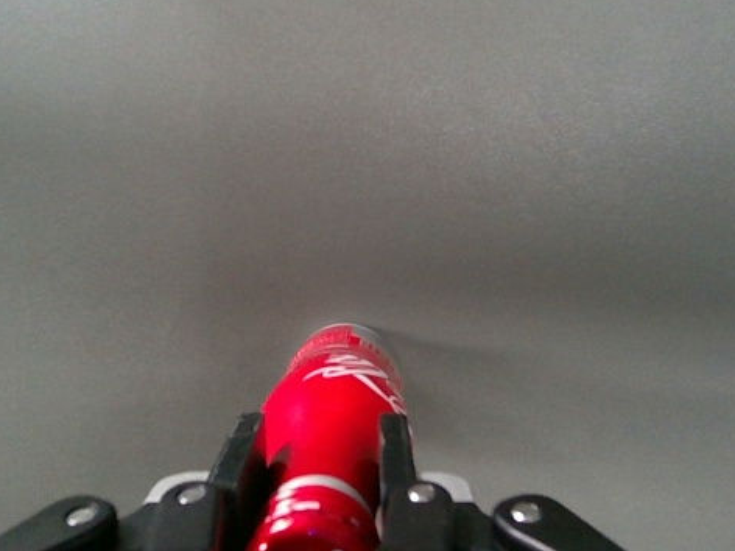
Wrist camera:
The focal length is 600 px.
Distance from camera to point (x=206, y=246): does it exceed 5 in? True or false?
True
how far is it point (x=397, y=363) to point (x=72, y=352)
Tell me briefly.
As the crow flies, point (x=397, y=363) to point (x=72, y=352) is 6.3 in.
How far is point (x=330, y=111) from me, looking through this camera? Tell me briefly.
In this image, the depth of point (x=330, y=111) is roughly 11.5 in.
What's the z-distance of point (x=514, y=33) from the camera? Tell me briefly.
The camera is separated from point (x=514, y=33) by 11.5 in.
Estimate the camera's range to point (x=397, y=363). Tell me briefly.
In this image, the depth of point (x=397, y=363) is roughly 11.7 in.
